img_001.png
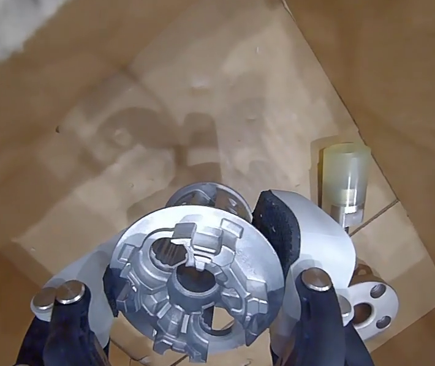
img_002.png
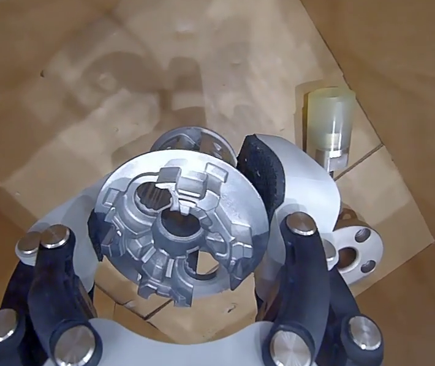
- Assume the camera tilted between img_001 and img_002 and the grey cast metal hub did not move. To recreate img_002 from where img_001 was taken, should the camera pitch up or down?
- down
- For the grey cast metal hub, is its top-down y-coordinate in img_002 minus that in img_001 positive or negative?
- negative
